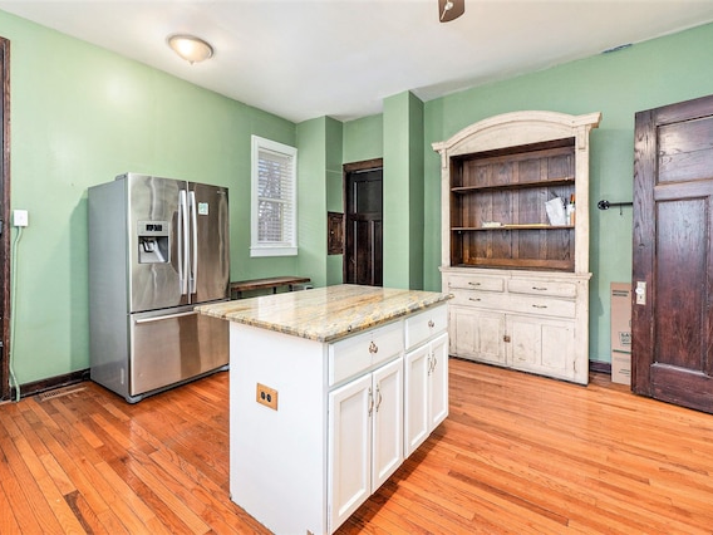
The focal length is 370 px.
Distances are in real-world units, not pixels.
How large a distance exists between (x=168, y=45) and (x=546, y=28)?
10.3 feet

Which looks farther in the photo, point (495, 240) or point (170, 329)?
point (495, 240)

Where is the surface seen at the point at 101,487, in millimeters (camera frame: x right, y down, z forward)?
(-1260, 1086, 1785)

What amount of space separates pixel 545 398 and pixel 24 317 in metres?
4.10

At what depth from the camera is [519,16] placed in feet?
9.31

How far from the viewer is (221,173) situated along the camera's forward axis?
4174 millimetres

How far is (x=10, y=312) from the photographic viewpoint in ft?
8.91

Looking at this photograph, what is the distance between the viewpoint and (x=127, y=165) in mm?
3355

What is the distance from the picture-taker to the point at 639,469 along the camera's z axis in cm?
202

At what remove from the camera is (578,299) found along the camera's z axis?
3200mm

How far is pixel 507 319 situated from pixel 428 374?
5.71 ft

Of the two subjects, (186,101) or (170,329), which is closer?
(170,329)

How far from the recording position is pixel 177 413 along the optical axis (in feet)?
8.57

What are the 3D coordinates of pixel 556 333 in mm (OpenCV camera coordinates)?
(1766, 582, 3298)

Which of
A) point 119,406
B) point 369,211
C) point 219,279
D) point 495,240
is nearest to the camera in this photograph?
point 119,406

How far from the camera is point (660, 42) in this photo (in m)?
3.17

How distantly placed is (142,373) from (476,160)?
3795 mm

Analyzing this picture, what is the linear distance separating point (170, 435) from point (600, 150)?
4.19 m

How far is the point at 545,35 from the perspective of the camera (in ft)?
10.2

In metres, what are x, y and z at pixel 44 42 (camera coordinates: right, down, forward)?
(-2.44, -1.76, 2.83)

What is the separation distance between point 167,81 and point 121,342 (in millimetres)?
2570

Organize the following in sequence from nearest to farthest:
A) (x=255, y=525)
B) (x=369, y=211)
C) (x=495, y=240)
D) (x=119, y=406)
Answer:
(x=255, y=525)
(x=119, y=406)
(x=495, y=240)
(x=369, y=211)

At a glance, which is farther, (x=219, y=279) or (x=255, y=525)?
(x=219, y=279)
